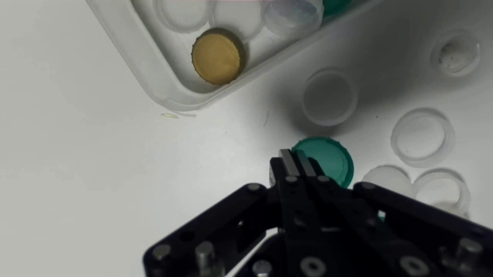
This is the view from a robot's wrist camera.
The camera sees the gold cap at a depth of 18.6 cm.
Edge to edge, the gold cap spans 3.9 cm.
